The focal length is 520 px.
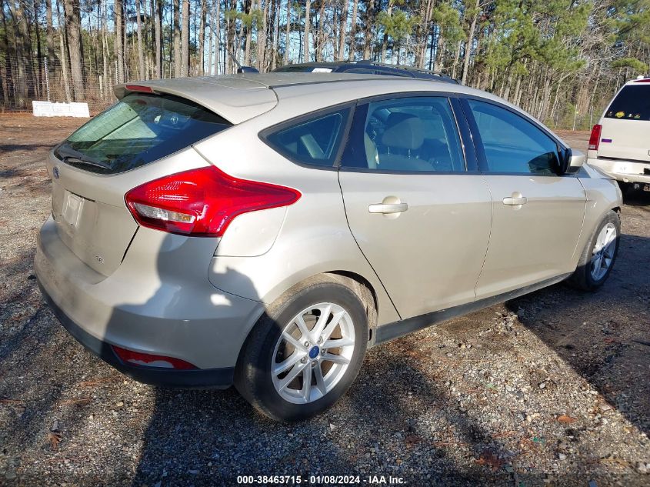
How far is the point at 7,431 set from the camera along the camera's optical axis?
2482 millimetres

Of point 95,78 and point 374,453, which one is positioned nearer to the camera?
point 374,453

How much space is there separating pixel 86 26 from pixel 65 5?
22.5 metres

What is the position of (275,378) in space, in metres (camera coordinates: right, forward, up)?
(-0.24, 2.48, -0.65)

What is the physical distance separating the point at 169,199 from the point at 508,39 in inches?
1339

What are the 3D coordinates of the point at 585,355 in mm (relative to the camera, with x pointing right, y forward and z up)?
(1772, 3523, -760)

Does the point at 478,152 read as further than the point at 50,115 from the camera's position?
No

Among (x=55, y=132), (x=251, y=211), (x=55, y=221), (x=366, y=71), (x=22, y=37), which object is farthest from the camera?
(x=22, y=37)

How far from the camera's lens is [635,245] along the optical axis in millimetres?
6363

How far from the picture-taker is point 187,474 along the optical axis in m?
2.28

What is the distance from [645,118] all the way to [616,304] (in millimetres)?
4864

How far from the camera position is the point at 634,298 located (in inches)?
180

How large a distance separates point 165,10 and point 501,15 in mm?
25177

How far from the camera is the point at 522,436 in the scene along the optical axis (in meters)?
2.64

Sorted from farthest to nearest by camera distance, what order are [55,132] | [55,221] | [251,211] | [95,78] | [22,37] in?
[22,37] → [95,78] → [55,132] → [55,221] → [251,211]

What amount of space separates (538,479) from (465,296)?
1.24 metres

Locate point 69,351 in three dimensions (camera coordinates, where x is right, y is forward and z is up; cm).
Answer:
(-160, 324, -68)

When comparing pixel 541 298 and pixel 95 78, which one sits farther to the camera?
pixel 95 78

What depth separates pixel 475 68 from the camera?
1442 inches

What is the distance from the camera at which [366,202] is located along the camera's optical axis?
2.61m

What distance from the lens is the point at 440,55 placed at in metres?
31.2

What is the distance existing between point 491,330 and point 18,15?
39.9m

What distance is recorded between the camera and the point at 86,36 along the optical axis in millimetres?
53938
